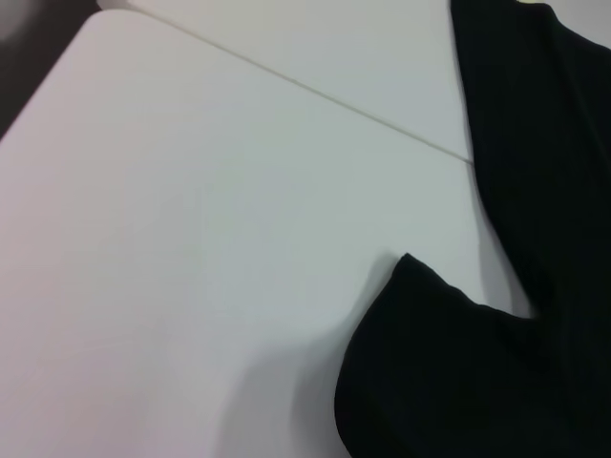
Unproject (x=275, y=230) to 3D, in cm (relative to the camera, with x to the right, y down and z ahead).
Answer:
(-1.2, -0.1, 28.6)

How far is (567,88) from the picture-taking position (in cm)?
48.1

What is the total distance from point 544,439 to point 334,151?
0.186 meters

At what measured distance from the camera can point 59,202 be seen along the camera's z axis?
9.62 inches

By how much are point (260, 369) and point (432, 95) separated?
27.1cm

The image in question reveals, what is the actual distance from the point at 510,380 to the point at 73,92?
255mm

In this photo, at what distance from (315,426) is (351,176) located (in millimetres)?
153

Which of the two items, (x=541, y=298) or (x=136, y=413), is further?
(x=541, y=298)

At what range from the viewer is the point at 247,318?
24.9 cm

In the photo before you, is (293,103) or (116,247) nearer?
(116,247)

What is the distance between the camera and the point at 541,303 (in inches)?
13.13

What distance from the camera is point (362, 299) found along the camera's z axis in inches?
11.16

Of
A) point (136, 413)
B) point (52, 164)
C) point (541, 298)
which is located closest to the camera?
point (136, 413)

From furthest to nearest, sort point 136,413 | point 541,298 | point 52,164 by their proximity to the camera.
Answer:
1. point 541,298
2. point 52,164
3. point 136,413

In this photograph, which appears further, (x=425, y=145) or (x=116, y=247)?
(x=425, y=145)

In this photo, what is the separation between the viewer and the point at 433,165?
0.378 metres

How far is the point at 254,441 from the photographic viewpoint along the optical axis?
21.8cm

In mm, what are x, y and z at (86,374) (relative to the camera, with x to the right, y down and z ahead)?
(-75, 50, 207)

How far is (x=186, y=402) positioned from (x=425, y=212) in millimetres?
189

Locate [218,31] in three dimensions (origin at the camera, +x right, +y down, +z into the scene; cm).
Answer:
(-5.0, -12.6, 36.5)

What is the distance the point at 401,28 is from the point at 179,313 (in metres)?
0.334

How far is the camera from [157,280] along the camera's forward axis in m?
0.241

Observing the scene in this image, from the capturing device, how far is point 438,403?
0.263 metres
